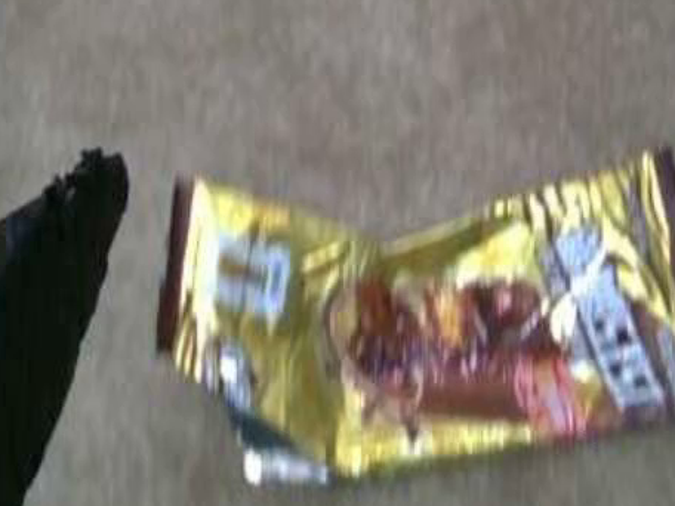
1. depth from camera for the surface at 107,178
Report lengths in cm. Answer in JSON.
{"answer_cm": 11.8}
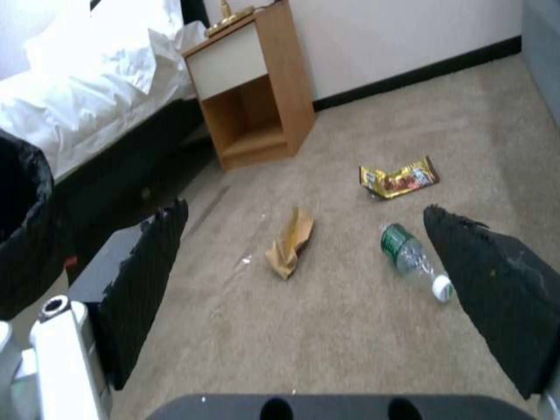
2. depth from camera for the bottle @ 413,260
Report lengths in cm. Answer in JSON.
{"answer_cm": 53.4}
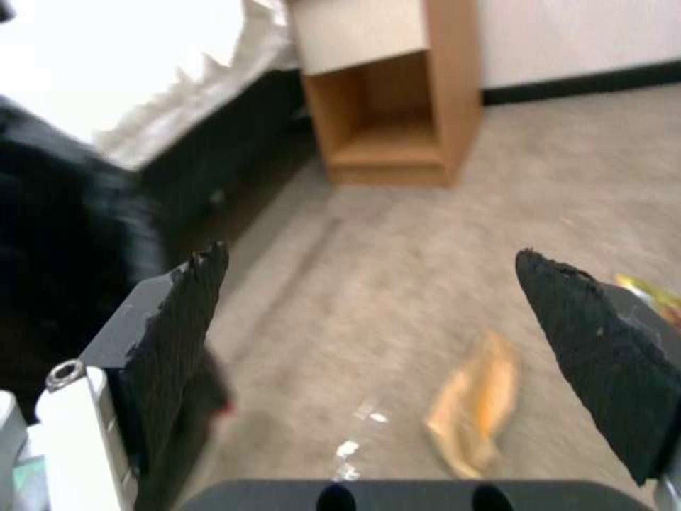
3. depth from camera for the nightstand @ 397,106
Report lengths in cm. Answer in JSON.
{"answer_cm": 120.3}
